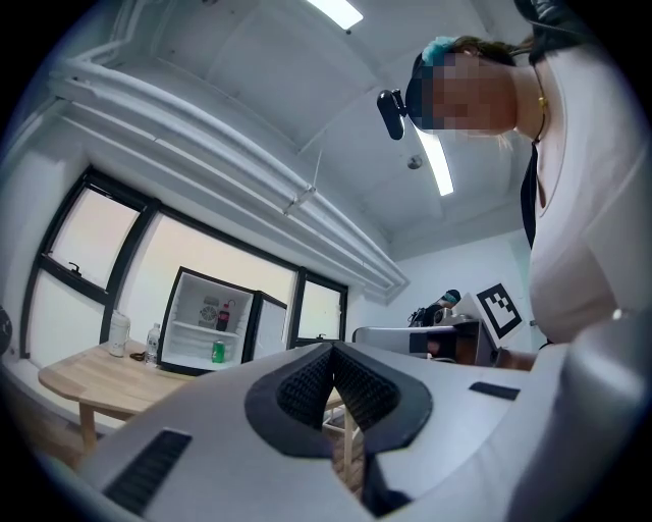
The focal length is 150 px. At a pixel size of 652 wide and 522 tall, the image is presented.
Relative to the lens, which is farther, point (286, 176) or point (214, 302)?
point (286, 176)

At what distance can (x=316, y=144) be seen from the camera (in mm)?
1772

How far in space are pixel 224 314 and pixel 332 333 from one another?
5.226ft

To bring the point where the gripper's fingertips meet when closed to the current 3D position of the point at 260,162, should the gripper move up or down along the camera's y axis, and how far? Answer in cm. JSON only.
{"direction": "up", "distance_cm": 71.1}

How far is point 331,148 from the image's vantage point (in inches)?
71.47

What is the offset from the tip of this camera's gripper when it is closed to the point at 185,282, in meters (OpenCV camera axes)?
(-0.754, 0.055, 0.526)

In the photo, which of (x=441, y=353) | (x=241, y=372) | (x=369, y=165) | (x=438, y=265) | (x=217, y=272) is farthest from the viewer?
(x=438, y=265)

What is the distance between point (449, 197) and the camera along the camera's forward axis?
224.8 cm

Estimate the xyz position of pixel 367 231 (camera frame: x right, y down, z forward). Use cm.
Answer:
(69.3, -53.4, 261.6)

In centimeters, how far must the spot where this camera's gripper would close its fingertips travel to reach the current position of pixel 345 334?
227.5

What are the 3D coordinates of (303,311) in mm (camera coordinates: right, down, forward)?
(-295, 589, 1778)

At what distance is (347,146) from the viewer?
1.772 metres

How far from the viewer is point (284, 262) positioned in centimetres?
176.3

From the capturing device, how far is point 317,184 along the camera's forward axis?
1.927 m

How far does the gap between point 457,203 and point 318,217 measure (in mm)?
2830

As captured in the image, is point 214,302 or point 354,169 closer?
point 214,302

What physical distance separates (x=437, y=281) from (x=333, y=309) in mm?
1826

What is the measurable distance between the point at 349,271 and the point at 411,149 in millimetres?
1939

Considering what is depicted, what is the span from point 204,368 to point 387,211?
3203mm

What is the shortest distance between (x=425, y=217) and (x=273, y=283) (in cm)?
304.8

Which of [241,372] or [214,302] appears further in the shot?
[214,302]

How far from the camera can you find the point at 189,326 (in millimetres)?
571

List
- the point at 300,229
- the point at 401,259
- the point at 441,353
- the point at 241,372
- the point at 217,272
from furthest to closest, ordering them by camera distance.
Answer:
the point at 401,259
the point at 300,229
the point at 217,272
the point at 441,353
the point at 241,372

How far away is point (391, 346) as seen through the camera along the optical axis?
0.118m

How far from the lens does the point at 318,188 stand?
1913mm

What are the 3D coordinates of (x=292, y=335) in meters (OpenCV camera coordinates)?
(-0.374, 0.793, 1.539)

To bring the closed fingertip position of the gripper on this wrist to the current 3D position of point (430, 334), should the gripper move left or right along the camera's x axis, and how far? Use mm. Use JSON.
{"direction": "right", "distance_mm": 86}
